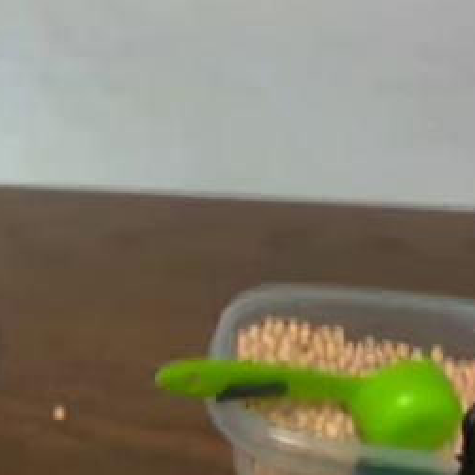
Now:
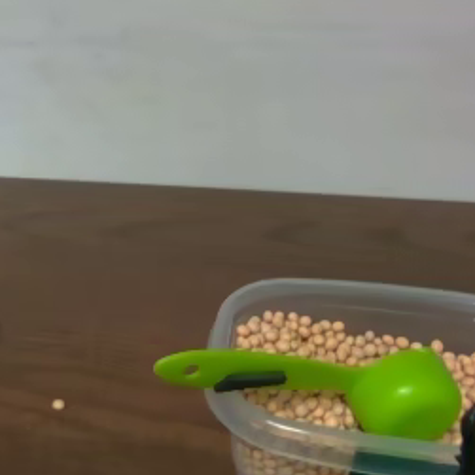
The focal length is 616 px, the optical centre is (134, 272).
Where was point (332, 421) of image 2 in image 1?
[333, 430]
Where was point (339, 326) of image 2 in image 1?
[340, 335]
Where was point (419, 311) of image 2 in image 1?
[419, 319]
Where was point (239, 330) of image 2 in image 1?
[240, 339]
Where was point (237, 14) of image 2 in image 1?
[236, 22]
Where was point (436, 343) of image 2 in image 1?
[436, 350]
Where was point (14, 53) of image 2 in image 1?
[14, 61]
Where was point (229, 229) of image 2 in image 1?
[229, 237]
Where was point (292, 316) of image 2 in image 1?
[292, 325]
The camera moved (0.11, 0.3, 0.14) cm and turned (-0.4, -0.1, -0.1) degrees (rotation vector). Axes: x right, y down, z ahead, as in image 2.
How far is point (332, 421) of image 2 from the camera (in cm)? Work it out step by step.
In image 1: (333, 430)
Lens distortion: small
Corrected for the turn = (333, 430) rotated by (0.4, 0.1, 0.1) degrees = (334, 426)
Disparity in y = 426 - 421 = 5 px, too small to triangulate
Estimated depth ≈ 27.0 cm
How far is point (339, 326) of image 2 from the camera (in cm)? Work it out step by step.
In image 1: (340, 335)
Lens distortion: small
Corrected for the turn = (340, 335) rotated by (0.4, 0.1, 0.1) degrees = (341, 331)
Disparity in y = 331 - 326 = 5 px, too small to triangulate
Estimated depth ≈ 32.0 cm
